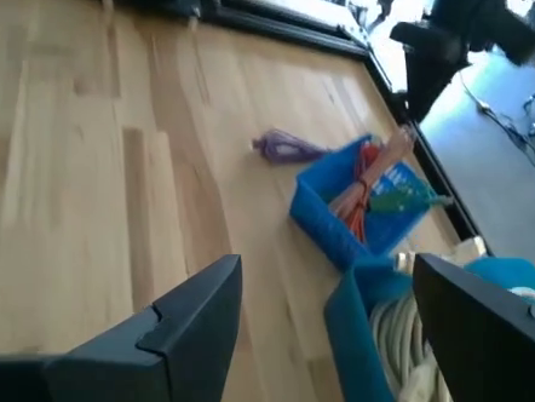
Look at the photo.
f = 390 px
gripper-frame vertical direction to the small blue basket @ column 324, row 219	down
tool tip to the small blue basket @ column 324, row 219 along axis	251 mm
